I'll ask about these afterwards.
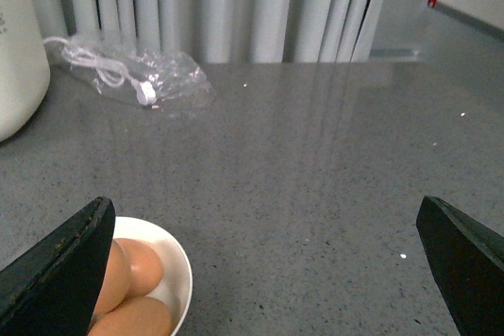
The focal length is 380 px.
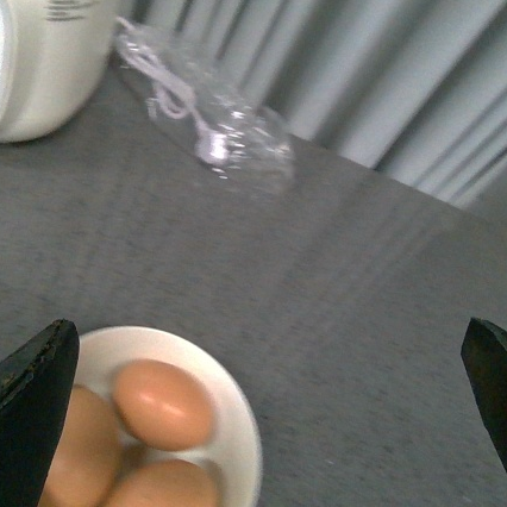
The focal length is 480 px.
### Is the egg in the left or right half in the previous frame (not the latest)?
Left

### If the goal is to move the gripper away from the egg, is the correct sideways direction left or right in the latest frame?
Right

